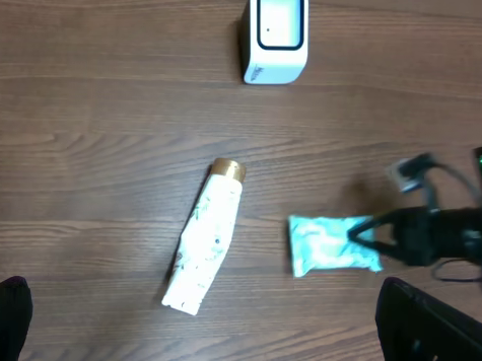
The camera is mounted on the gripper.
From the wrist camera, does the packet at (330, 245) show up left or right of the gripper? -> The answer is right.
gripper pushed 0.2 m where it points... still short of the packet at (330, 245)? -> yes
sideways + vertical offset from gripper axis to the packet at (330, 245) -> The gripper should go 0.181 m to the right and 0.209 m down.
